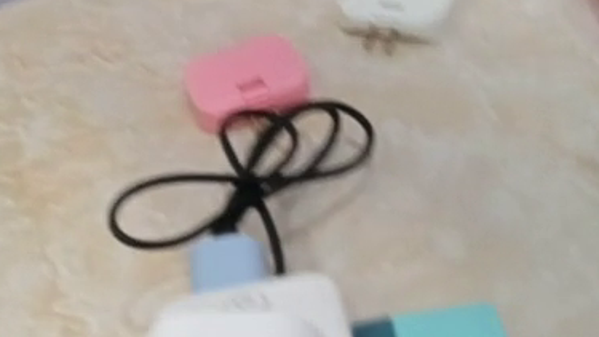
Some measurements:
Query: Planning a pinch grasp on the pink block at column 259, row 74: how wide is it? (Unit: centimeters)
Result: That'd be about 6.7 centimeters.
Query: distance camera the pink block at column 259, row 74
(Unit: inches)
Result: Maybe 17.5 inches.
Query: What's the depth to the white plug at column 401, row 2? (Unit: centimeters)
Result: Maybe 46.7 centimeters.
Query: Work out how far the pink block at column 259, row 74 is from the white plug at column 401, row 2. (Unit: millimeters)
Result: About 100 millimeters apart.
